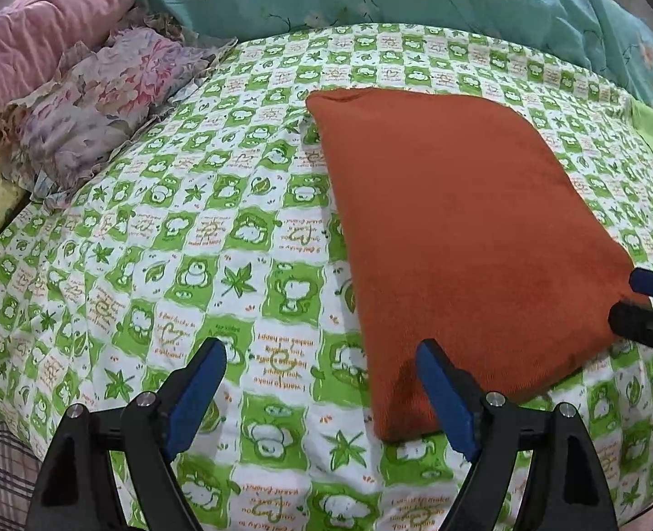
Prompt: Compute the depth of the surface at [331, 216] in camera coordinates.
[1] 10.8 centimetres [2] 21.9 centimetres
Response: 2

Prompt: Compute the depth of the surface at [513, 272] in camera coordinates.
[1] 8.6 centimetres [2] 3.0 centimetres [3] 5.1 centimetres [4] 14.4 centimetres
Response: 4

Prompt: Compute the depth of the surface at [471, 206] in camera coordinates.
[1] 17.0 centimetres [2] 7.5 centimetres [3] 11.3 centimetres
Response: 1

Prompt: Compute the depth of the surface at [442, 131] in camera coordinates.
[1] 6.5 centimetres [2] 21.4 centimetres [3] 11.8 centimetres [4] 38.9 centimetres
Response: 2

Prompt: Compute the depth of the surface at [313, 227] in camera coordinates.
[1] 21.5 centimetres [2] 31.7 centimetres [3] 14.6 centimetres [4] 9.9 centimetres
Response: 1

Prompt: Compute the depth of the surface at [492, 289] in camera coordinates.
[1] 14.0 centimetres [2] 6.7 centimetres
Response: 1

